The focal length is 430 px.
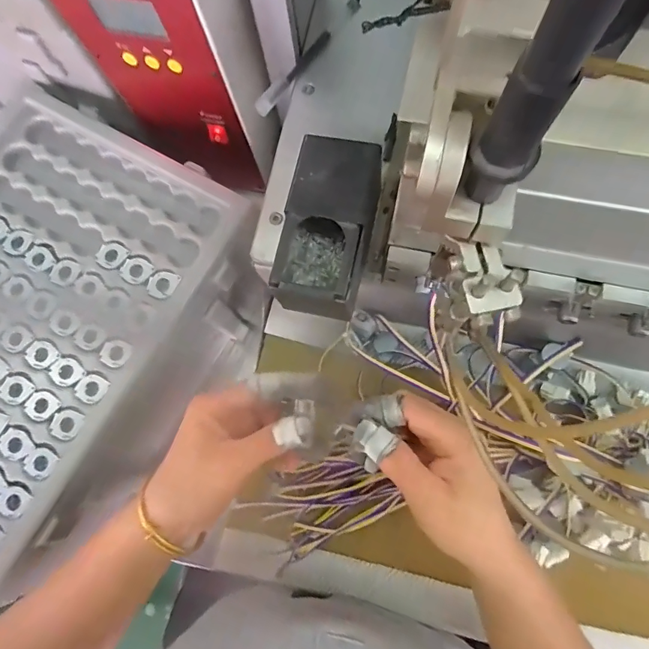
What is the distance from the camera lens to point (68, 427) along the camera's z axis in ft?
1.21

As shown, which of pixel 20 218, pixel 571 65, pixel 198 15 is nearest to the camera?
pixel 571 65

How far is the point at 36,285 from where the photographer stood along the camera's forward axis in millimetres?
405

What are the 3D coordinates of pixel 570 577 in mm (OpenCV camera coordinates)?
(250, 257, 437)

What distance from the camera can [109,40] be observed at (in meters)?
0.34

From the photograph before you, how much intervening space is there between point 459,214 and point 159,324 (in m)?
0.29

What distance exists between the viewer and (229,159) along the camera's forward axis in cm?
58.5

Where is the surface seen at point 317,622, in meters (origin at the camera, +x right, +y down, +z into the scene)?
(-0.004, 0.178, 0.256)

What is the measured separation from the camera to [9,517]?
0.35 meters

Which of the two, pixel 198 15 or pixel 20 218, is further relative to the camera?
pixel 20 218

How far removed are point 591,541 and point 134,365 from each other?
0.41 meters

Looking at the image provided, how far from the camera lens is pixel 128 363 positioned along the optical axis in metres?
0.37

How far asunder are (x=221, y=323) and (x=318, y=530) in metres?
0.22

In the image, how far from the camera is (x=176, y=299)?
15.03 inches

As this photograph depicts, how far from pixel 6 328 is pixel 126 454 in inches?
6.19

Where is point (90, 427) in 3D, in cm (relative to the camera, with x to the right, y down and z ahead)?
(-19.5, 8.6, 35.8)

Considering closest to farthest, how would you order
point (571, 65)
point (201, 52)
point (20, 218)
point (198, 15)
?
1. point (571, 65)
2. point (198, 15)
3. point (201, 52)
4. point (20, 218)

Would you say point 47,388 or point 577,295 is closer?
point 577,295

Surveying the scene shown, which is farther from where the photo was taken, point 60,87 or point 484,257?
point 60,87

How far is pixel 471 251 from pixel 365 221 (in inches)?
4.26

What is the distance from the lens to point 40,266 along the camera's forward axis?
1.338ft

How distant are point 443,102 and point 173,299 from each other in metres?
0.30

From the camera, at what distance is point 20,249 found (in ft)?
1.36
